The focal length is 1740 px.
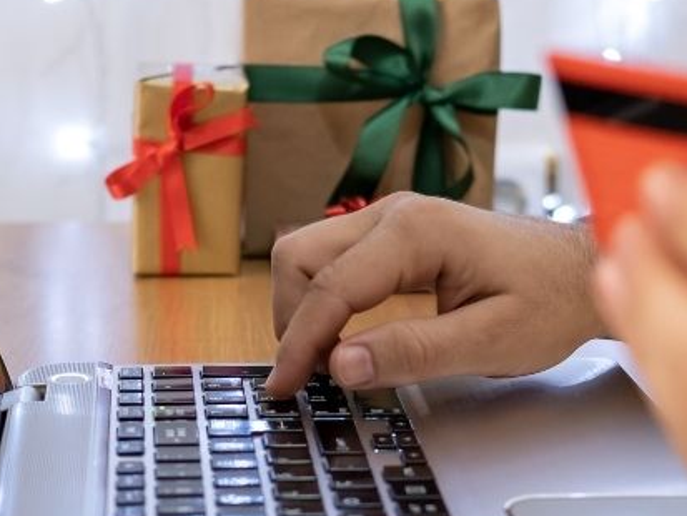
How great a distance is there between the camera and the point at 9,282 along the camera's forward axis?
1.18 metres

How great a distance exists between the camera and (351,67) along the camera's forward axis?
4.07 feet

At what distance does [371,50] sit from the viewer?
1.24 meters

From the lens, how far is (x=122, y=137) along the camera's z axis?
1998 mm

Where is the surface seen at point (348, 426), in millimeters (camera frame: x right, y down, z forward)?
(2, 80, 816)

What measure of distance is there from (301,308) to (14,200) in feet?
3.90

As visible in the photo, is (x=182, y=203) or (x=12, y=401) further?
(x=182, y=203)

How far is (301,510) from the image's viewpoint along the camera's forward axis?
0.70 meters

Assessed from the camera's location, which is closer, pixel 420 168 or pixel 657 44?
pixel 420 168

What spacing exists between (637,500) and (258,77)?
603 mm

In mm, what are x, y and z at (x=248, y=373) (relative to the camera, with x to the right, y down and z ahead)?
(-50, 61, 916)

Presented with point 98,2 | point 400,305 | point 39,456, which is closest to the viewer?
point 39,456

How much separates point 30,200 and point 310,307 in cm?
118

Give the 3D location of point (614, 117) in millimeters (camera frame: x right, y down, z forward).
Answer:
(74, -38, 472)

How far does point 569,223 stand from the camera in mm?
970

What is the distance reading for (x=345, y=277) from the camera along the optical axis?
2.90ft

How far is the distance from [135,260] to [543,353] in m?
0.42

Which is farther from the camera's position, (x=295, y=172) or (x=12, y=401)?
(x=295, y=172)

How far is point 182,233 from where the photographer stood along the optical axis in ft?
3.95

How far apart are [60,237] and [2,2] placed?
67cm

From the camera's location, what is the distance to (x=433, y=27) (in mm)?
1246

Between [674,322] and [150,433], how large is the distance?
42cm

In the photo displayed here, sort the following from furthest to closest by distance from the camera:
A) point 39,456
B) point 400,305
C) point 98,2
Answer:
point 98,2 > point 400,305 > point 39,456
